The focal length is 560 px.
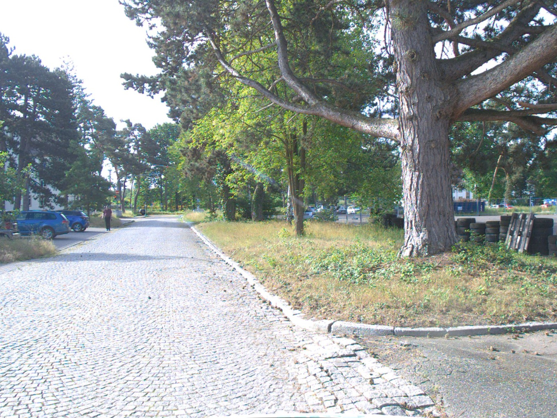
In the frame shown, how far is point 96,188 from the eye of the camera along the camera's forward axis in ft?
170

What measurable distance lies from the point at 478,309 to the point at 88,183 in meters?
48.2

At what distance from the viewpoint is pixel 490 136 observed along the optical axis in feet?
51.5

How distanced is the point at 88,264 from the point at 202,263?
3.11 m

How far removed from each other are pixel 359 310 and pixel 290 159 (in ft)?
49.6

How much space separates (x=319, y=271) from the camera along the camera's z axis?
10.8m

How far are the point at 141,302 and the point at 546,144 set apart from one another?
1130 centimetres

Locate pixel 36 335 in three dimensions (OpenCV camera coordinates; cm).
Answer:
(-295, 147, 693)

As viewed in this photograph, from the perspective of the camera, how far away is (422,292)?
25.3 feet

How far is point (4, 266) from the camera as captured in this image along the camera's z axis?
16.1 metres

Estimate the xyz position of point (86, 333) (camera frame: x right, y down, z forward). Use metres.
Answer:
(-2.39, 1.47, 7.06)

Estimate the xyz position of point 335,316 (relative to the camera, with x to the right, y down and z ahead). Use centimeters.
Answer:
(73, 130, 716)

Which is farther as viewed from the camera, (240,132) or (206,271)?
(240,132)

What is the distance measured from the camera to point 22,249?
18.8 m

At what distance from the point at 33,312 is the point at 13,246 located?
1159 cm

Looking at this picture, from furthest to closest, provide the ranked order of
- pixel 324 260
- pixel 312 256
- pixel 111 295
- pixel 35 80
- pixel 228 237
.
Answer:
pixel 35 80, pixel 228 237, pixel 312 256, pixel 324 260, pixel 111 295

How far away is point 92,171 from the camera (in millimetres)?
51575

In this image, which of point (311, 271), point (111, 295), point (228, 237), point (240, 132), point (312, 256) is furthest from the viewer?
point (228, 237)

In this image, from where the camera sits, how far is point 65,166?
5958 centimetres

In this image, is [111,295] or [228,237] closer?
[111,295]

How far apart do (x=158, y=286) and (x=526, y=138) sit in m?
9.90

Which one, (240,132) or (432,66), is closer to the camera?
(432,66)

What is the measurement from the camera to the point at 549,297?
24.5ft
